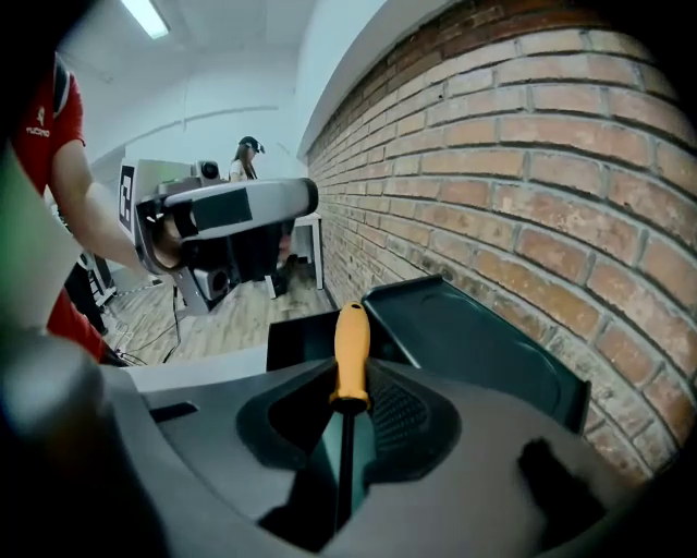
(1) From this vantage point, how far off is the black container seen at (479, 337) in cm?
Solution: Approximately 14.3 cm.
(2) I need to know which is nearer the camera, the surface at (396, 209) or the surface at (466, 209).
Solution: The surface at (466, 209).
(3) how much further back is the surface at (496, 292) compared to the surface at (289, 185)
In cm, please.
Solution: Approximately 15.8 cm.
(4) Which is nearer to the camera, would you say: the surface at (431, 229) or the surface at (379, 246)?
Solution: The surface at (431, 229).
(5) How far is the surface at (326, 278) from where the picture was taken in cm?
Solution: Approximately 158.9 cm.
